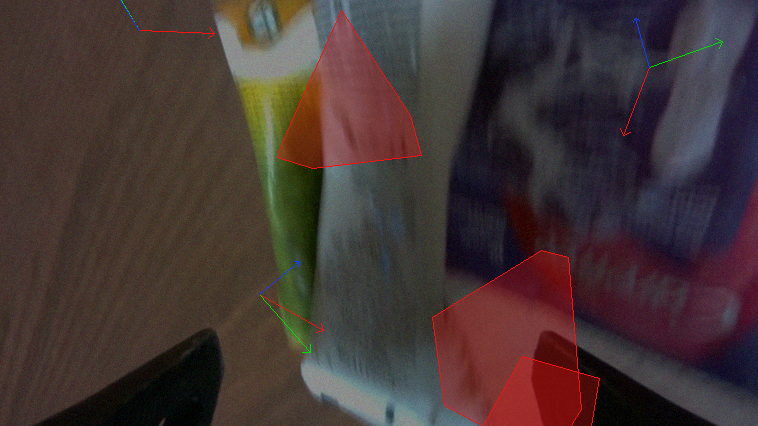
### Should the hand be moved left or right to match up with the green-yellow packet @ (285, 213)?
Left.

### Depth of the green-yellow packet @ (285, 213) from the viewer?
Roughly 13.2cm.

